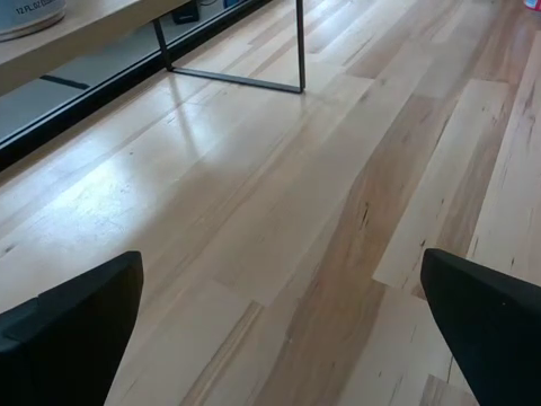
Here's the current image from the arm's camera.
Is the point at 347,170 nearer than 100 mm to the camera or not? (Y/N)
Answer:
N
Can you tell how far the point at 346,341 is from the camera? Roughly is fine.
Answer:
199 mm
What is the depth value of the point at 321,292? Roughly is fine.
Answer:
222 mm
Which is nearer in depth, the point at 162,82 or the point at 140,280?
Answer:
the point at 140,280
